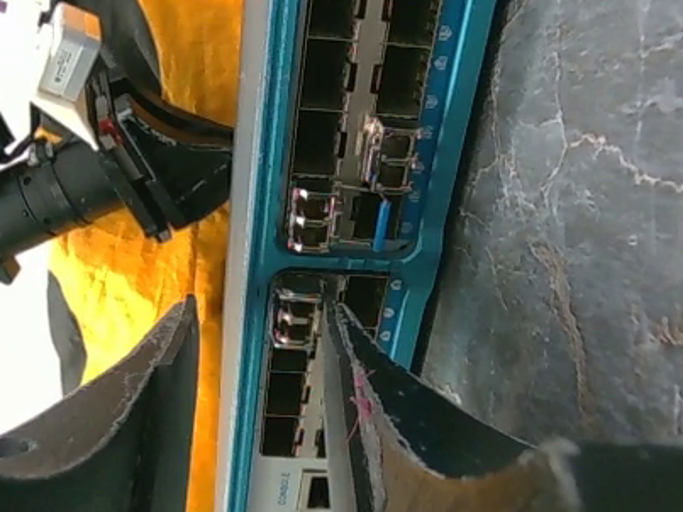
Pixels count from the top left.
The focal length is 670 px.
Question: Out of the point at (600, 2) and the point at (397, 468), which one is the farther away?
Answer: The point at (600, 2).

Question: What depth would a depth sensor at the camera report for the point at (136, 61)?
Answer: About 0.409 m.

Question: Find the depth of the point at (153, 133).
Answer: About 0.398 m.

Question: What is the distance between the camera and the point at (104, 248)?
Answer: About 0.463 m.

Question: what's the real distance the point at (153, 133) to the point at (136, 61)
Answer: About 0.052 m.

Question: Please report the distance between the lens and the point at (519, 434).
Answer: About 0.118 m.

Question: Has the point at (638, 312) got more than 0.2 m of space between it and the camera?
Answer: No.

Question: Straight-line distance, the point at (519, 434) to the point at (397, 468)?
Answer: About 0.059 m.

